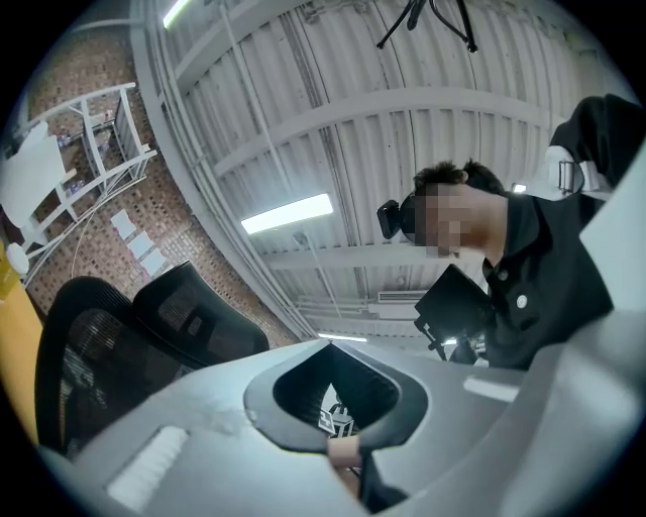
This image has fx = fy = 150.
How far does the spot at pixel (344, 283) lie from the point of view of this shot (metres)? Roughly is fine. 2.7 metres
Distance from camera to the spot at pixel (304, 326): does it exceed 9 metres? Write 1 for yes and 0 for no. 0
Depth estimate for the spot at pixel (362, 186), please. Report lengths in metres. Roughly is fine. 1.6 metres
Work out how far the spot at pixel (291, 327) is from the camera's viewpoint. Report lengths in metres. Roughly is fine. 3.6 metres
